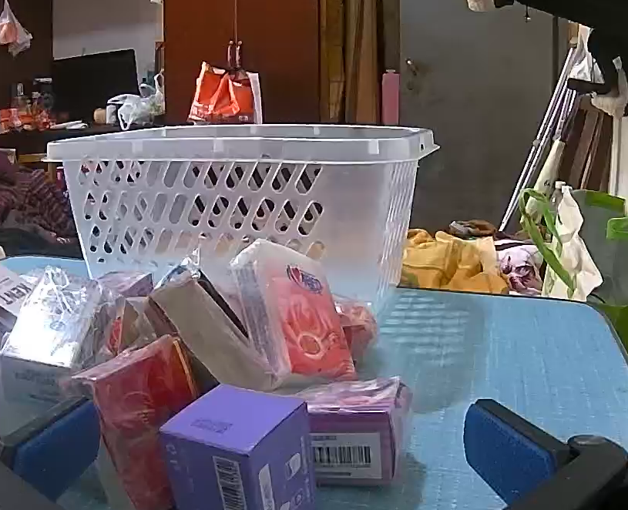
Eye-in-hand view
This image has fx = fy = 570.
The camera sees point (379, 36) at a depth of 279 cm.
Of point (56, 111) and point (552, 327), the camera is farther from point (56, 111).
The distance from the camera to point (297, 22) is 247 cm.
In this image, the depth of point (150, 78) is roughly 301 cm.
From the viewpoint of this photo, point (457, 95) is 271 cm away.
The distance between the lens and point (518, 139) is 269 cm.
